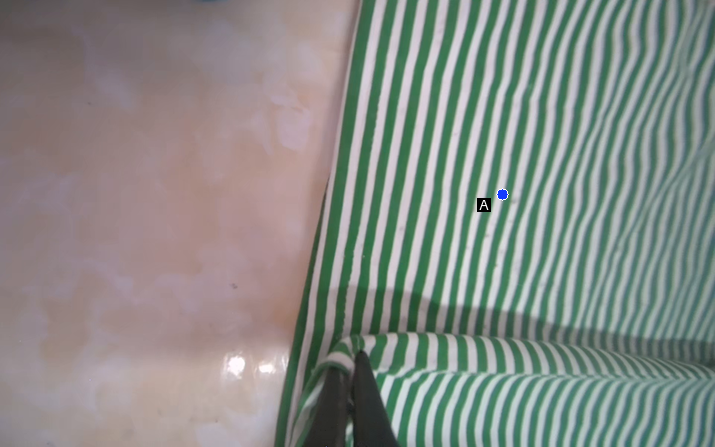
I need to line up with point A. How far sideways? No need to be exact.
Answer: right by 3 in
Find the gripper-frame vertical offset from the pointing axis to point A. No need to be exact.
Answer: up by 2 in
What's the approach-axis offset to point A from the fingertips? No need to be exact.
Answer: approx. 2 in
